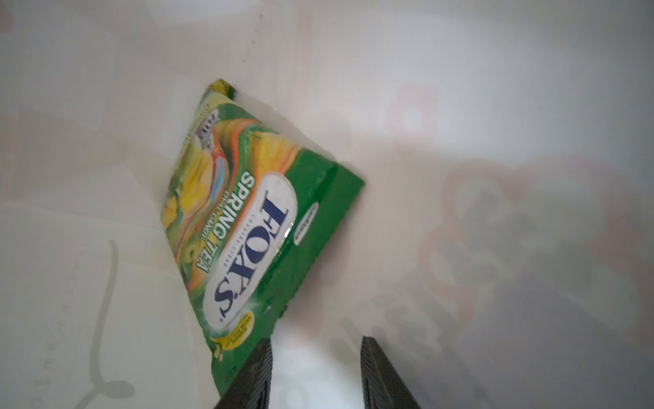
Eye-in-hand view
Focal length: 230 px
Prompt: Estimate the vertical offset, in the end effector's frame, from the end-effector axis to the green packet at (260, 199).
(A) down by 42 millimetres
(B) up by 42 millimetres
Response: B

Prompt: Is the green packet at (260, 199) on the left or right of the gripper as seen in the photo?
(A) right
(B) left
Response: B

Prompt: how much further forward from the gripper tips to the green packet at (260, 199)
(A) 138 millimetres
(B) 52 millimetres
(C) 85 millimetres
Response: B

